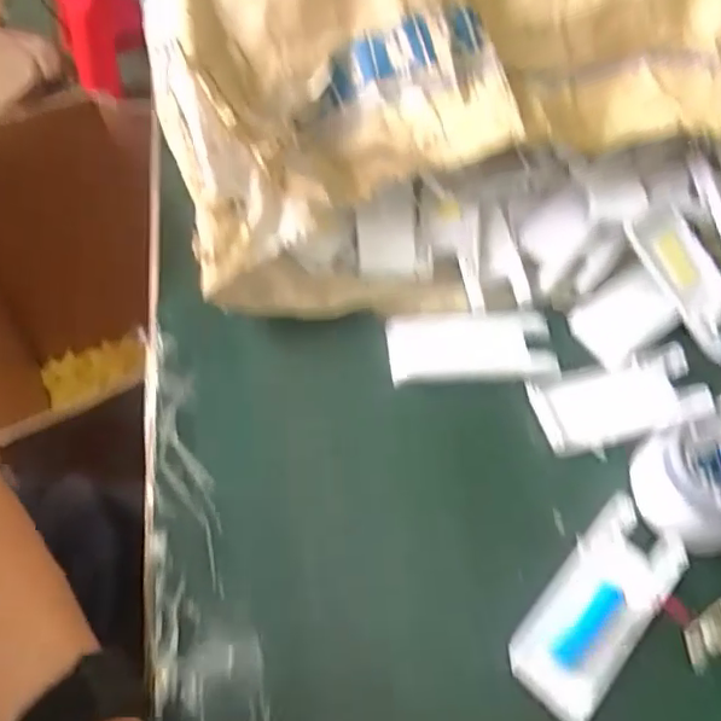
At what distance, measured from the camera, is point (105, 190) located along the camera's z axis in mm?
1035

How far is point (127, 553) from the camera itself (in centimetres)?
52.9

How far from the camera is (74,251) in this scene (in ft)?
3.753

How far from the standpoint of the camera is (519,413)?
41.4cm

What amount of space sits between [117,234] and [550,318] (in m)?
0.872

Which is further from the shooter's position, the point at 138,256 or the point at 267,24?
the point at 138,256

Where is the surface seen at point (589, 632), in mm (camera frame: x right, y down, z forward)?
(111, 130, 357)

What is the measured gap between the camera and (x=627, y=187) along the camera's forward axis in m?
0.453

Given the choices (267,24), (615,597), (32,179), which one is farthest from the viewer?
(32,179)

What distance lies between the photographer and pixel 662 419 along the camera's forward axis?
415 millimetres

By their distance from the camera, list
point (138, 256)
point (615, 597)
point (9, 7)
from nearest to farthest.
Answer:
point (615, 597) < point (138, 256) < point (9, 7)

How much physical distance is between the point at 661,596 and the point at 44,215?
106.4 cm

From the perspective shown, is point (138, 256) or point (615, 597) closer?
point (615, 597)

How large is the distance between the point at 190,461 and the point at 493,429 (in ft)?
0.575

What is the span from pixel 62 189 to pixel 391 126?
82.5cm

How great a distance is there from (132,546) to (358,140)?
1.140ft

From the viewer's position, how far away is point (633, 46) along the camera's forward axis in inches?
16.44

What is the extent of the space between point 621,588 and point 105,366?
104.7 centimetres

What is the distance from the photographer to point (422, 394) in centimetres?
42.1

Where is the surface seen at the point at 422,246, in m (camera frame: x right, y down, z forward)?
(0.040, -0.076, 0.452)

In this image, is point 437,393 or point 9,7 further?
point 9,7

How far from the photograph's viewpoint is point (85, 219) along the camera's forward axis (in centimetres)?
109.7

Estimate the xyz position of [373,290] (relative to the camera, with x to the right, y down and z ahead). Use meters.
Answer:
(0.008, -0.047, 0.448)
